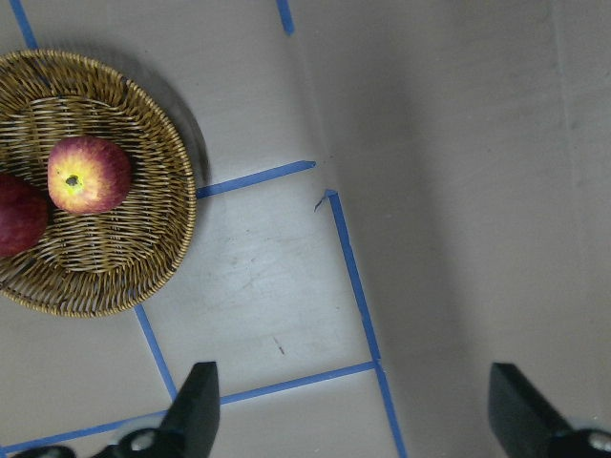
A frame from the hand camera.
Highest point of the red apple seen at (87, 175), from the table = 7 centimetres
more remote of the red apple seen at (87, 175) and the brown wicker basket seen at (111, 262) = the brown wicker basket
